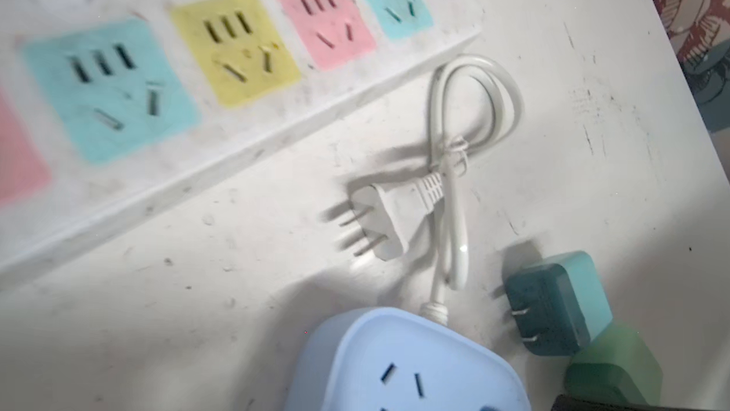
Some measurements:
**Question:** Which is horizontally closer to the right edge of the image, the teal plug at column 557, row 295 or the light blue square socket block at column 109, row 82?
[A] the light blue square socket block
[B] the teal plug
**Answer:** B

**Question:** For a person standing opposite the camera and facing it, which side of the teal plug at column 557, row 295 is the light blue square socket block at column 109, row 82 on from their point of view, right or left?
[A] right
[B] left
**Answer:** A

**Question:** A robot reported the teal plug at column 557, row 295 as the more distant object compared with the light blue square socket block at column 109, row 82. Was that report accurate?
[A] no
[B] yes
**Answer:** B

